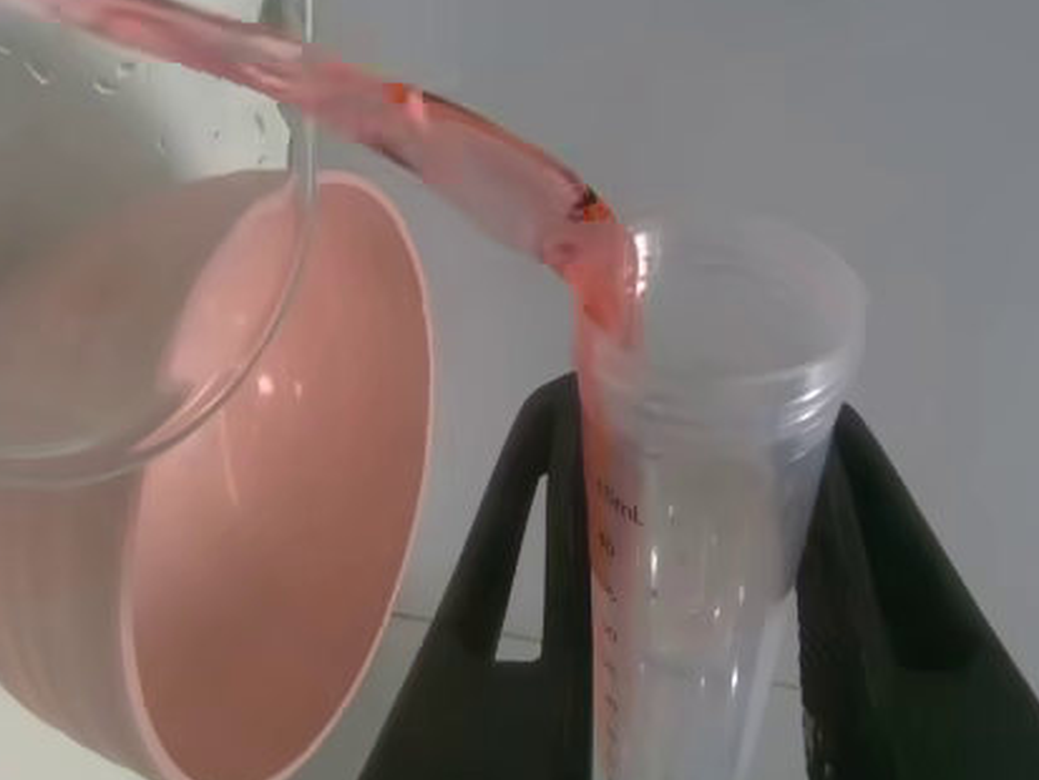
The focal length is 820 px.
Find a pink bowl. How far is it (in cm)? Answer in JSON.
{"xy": [167, 595], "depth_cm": 22.2}
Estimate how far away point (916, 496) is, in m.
0.330
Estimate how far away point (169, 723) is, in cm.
19.1
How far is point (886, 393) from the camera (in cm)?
30.9
